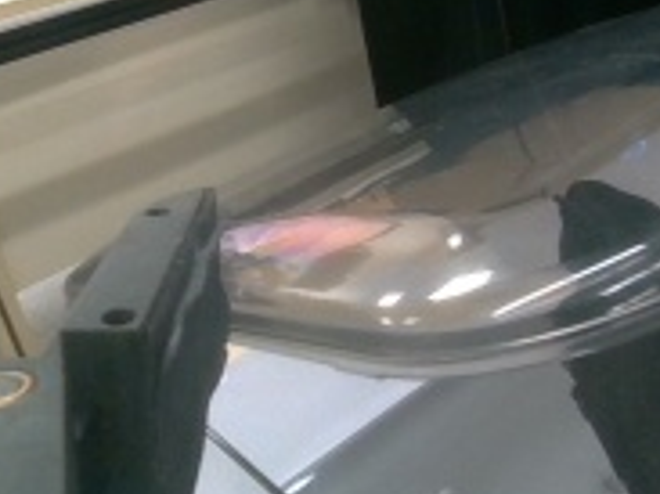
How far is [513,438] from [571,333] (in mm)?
203

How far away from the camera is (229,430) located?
0.297 m

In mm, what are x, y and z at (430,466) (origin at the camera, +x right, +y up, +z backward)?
(33, -72, -263)

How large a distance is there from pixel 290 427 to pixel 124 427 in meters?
0.226

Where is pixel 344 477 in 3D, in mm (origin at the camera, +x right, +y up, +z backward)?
(5, -77, -266)

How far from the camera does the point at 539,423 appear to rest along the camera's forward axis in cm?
27.2

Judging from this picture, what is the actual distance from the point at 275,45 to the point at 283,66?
5.1cm

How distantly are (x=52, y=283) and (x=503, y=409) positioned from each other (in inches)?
51.79

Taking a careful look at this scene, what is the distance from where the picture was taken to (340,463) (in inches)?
10.70

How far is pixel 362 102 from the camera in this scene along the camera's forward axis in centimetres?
182.9

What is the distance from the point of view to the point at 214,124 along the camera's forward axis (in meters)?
1.590

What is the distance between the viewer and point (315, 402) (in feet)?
0.994

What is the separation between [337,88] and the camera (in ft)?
5.787

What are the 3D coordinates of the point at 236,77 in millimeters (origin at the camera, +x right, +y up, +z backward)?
(-193, 349, -1590)

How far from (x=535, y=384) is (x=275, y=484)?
0.328 ft

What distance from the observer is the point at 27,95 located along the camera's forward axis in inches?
52.38

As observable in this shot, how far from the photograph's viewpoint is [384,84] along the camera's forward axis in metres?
1.422
